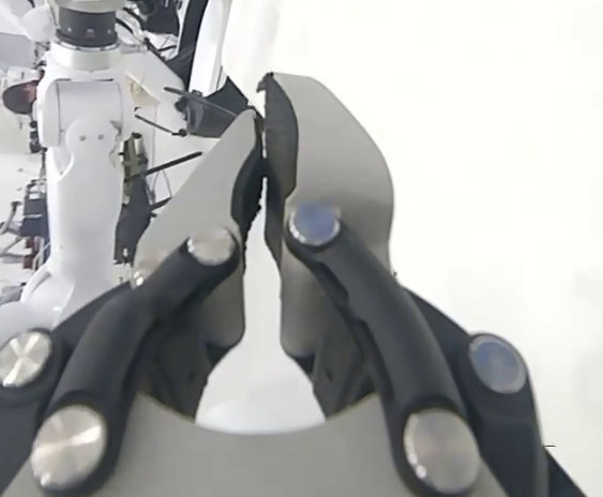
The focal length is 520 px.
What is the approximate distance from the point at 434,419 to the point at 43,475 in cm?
4.7

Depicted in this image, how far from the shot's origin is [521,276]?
277 millimetres

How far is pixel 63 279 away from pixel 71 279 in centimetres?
1.1

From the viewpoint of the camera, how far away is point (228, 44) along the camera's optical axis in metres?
0.626

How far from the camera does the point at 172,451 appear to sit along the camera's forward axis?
6.8 centimetres

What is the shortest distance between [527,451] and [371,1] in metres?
0.364

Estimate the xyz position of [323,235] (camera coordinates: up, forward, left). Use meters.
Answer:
(0.004, 0.086, -0.004)

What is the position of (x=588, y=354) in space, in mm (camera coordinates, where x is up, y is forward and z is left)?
(-43, 253, -133)

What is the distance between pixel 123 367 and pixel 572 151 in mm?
241

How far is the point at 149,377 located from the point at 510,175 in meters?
0.247

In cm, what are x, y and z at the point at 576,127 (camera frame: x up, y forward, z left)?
(6.1, 23.8, -13.6)

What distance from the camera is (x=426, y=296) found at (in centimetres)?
33.8

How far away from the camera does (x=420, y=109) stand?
327 millimetres

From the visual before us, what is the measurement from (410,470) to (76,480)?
0.128 feet

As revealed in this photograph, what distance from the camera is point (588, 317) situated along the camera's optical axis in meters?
0.249

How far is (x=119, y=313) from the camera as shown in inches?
3.12

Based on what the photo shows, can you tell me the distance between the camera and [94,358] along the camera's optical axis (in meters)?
0.073

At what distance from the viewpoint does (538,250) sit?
0.267m
